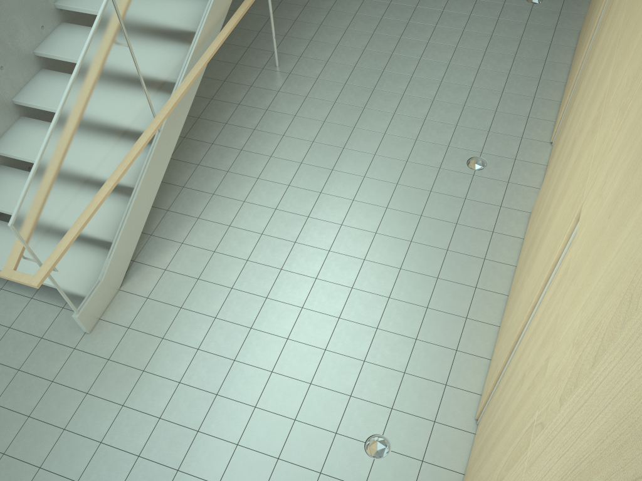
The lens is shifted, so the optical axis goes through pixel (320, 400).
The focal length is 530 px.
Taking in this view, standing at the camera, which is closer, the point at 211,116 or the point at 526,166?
the point at 526,166

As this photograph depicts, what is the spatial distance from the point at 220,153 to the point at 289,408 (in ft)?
9.69

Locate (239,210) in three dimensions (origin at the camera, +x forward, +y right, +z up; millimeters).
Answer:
(4943, -753, 1762)

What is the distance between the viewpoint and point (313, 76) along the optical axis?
5807 mm

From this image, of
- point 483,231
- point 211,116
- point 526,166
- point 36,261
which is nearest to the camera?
point 36,261

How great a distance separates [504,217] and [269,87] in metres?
2.98

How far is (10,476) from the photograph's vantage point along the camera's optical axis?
385 centimetres

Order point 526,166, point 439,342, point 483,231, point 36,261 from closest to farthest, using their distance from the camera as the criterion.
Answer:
point 36,261 → point 439,342 → point 483,231 → point 526,166

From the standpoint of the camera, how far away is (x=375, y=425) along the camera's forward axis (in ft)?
12.7

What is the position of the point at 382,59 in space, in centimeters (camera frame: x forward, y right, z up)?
(587, 68, 375)

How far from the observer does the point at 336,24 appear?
20.4ft

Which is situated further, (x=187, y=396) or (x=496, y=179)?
(x=496, y=179)

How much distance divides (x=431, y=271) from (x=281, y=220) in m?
1.45

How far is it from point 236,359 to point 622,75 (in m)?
2.98

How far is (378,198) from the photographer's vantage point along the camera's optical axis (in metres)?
4.92

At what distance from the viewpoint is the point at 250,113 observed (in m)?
5.57

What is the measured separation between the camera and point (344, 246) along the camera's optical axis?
4676 mm

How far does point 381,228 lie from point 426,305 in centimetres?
93

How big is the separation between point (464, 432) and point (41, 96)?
4754mm

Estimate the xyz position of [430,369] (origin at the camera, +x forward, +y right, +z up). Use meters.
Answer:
(4.07, 0.84, 0.23)

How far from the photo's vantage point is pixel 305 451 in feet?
12.5

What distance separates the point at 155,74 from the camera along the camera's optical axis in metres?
4.25
